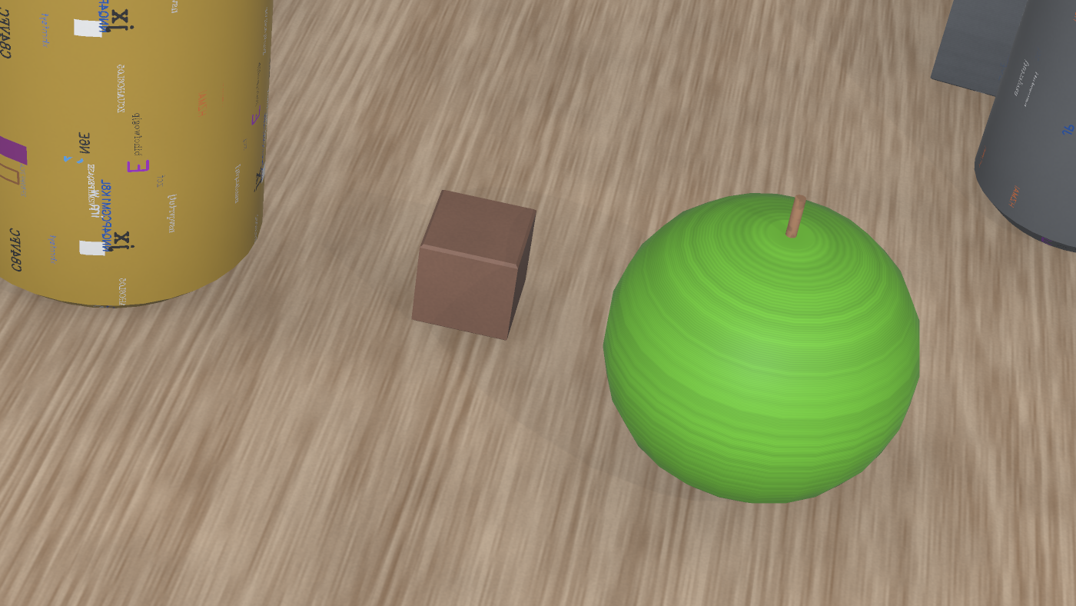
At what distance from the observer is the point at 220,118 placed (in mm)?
470

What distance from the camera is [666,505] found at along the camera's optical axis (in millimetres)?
470

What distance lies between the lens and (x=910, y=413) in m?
0.506

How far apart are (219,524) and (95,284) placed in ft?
0.245

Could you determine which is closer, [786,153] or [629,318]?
[629,318]

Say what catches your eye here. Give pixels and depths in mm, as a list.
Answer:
- block [473,264]: 493 mm

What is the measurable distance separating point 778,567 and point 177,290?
161 millimetres

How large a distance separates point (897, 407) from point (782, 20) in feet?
0.747

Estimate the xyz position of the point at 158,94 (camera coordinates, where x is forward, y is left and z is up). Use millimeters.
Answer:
(454, 86, 47)

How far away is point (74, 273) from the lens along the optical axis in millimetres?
482

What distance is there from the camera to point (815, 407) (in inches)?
17.00

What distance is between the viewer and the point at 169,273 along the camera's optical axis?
1.603ft

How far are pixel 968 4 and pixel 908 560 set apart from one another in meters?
0.212

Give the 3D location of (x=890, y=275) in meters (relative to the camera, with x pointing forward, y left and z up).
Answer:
(0.449, -0.079, 0.006)

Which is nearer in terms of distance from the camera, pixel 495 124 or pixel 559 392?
pixel 559 392

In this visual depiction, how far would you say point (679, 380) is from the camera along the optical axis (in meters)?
0.436

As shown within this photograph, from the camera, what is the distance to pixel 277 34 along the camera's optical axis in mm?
600

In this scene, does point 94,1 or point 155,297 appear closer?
point 94,1
